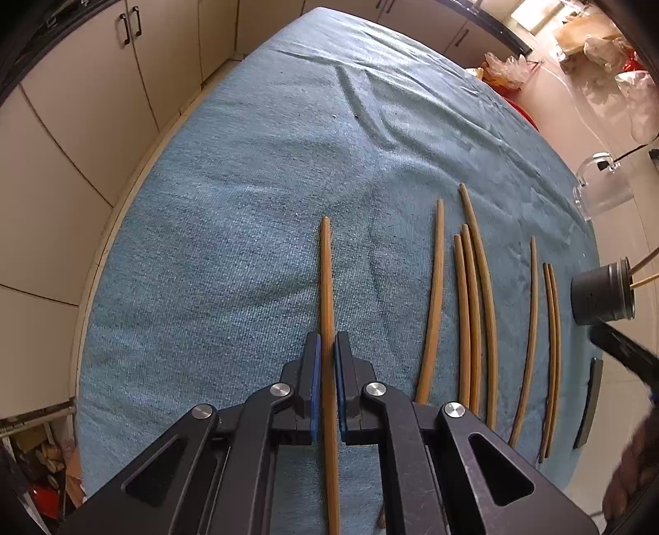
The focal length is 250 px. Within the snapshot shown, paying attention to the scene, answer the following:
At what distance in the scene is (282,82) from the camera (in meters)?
0.163

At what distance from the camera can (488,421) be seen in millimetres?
142

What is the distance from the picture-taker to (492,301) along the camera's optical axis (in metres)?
0.163

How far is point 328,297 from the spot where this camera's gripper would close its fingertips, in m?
0.023

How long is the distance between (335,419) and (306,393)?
0.183 ft

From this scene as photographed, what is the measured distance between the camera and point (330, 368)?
0.124 metres

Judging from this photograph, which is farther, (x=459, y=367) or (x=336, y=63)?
(x=336, y=63)

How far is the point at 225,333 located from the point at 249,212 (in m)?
0.066

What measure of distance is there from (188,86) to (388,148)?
48.50 inches

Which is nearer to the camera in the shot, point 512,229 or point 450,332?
point 450,332

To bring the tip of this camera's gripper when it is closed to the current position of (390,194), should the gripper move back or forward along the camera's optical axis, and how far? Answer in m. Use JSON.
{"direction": "forward", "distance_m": 0.032}

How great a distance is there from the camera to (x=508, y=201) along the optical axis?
20.9 cm

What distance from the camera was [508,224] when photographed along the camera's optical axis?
19.8cm

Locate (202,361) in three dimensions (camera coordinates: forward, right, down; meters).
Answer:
(0.109, -0.062, 0.043)

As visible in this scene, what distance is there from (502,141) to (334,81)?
9.16 inches

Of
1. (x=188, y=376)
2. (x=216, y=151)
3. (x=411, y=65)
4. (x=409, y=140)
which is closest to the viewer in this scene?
(x=188, y=376)

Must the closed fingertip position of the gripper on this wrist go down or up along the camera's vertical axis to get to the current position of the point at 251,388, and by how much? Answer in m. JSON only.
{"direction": "down", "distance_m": 0.022}

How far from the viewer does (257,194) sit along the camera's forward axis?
137mm

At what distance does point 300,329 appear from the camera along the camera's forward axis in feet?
0.418

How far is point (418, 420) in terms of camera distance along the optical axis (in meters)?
0.067

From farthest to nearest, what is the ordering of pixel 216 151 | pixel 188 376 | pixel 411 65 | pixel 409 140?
pixel 411 65, pixel 409 140, pixel 216 151, pixel 188 376

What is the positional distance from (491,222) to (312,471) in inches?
9.23

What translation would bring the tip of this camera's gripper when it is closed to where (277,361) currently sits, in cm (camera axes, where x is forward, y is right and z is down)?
(-1.0, -2.5, 0.9)

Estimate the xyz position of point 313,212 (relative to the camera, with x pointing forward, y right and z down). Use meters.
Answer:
(0.144, -0.008, -0.036)

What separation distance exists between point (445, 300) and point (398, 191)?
0.264 feet

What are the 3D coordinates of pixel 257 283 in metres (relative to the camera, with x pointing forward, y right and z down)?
(0.126, -0.036, 0.005)

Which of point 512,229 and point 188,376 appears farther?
point 512,229
